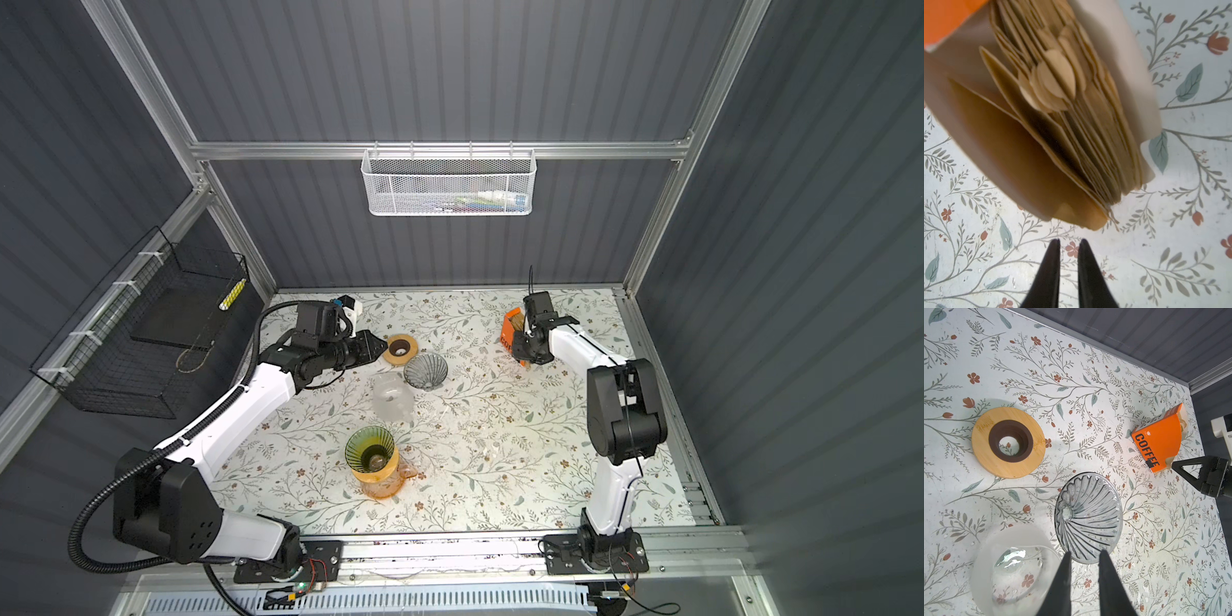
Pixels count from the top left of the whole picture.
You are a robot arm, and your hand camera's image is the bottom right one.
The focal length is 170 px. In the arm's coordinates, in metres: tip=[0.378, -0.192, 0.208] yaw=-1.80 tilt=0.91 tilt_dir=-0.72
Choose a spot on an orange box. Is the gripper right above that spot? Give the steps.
Orange box: at (1157, 442)
Where the gripper would land: (1013, 537)
Offset right in the picture ≈ 0.280 m
Offset up in the picture ≈ 0.180 m
Picture right, in the arm's axes = (cos(yaw), sin(yaw)) = (cos(-1.80), sin(-1.80)) = (-0.227, -0.974)
Picture up, in the arm's axes = (-sin(yaw), cos(yaw)) = (0.974, -0.227)
Move = offset right × picture right + offset up × picture up = 0.280 × (-0.227, -0.974) + 0.180 × (0.974, -0.227) = (0.112, -0.314) m
New position = tip + move = (0.378, -0.192) + (0.112, -0.314) = (0.490, -0.506) m
Distance to move = √(0.112² + (-0.314)²) = 0.333 m
Lined up (within 0.02 m)? 0.333 ≥ 0.02, so no
